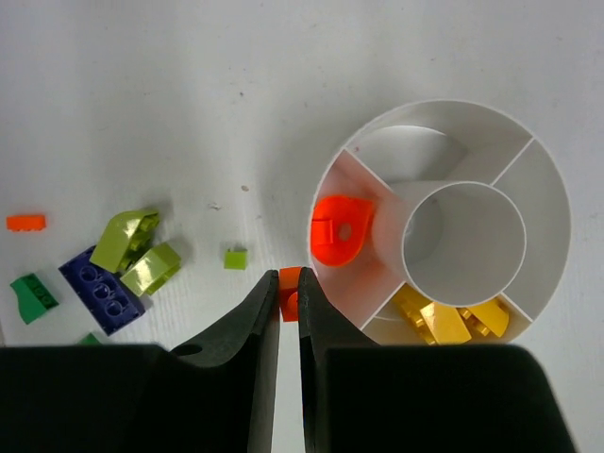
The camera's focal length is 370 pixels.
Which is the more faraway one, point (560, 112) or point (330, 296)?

point (560, 112)

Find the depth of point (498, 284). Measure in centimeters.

approximately 18.1 centimeters

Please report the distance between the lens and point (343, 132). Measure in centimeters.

approximately 28.4 centimeters

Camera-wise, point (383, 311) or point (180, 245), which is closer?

point (383, 311)

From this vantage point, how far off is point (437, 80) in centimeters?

approximately 28.3 centimeters

